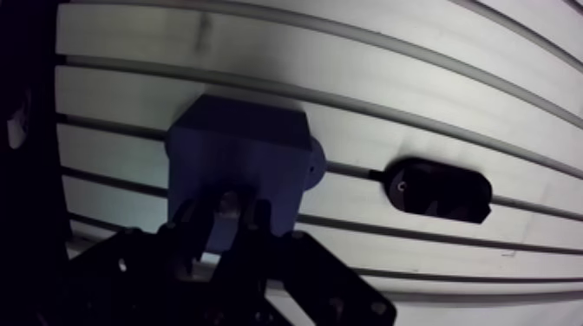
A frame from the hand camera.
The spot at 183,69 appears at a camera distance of 0.221 m.
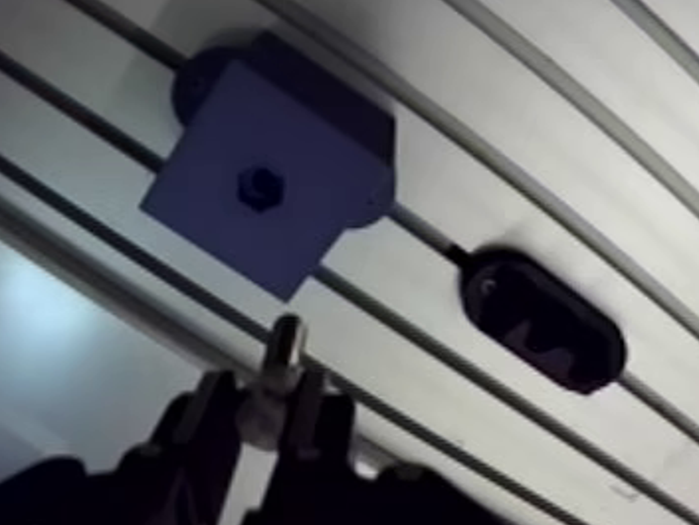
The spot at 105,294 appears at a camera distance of 0.397 m.
